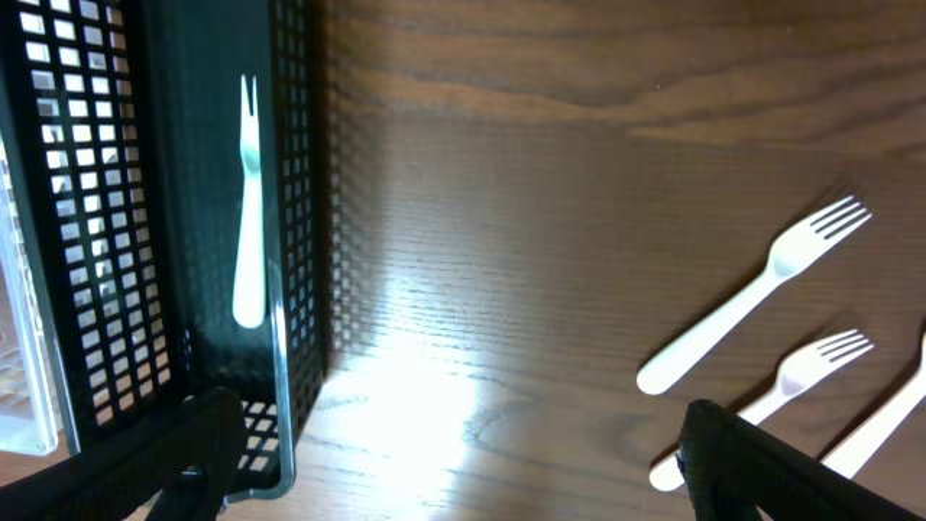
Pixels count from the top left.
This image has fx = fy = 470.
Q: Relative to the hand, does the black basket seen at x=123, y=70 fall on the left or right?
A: Left
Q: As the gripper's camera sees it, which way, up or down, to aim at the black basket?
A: Up
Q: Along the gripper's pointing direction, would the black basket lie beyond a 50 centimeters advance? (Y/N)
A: N
